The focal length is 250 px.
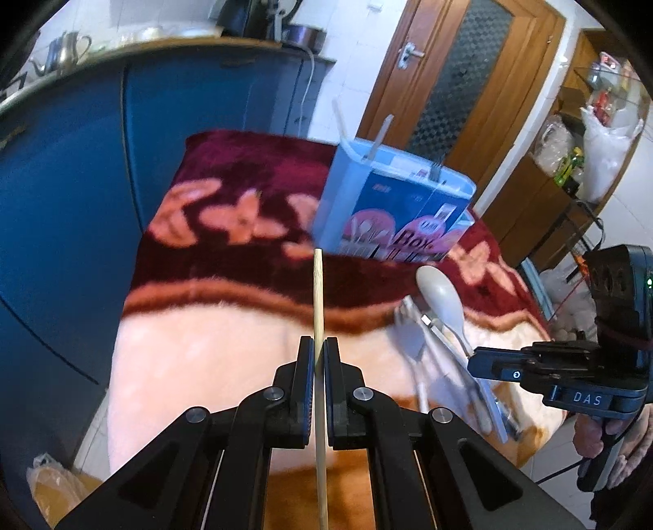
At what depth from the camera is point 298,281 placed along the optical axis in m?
0.231

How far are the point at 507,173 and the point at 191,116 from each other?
1.551 m

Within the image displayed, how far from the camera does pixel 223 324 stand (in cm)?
18.6

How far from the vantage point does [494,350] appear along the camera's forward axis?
147 millimetres

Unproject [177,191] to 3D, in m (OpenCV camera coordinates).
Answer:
(-0.181, -0.110, 0.266)

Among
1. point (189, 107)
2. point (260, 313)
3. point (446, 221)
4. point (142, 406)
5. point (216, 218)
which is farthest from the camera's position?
point (189, 107)

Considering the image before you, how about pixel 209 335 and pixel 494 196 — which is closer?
pixel 209 335

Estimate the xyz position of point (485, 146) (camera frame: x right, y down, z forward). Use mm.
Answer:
(959, -771, 1089)

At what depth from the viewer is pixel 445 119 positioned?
1079 mm

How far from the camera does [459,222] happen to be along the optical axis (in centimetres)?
26.1

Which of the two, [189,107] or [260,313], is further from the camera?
[189,107]

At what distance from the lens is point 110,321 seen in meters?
0.498

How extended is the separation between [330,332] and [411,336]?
0.264 ft

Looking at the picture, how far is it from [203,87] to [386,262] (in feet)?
2.006

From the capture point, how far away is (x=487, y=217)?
1.212 metres

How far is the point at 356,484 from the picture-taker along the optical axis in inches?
5.23

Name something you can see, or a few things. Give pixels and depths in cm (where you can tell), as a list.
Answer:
- spoon [441,295]: 17.1 cm
- wooden chopstick [318,293]: 13.7 cm
- blue utensil box [392,207]: 22.2 cm
- wooden door [461,77]

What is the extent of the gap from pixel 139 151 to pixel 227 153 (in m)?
0.248
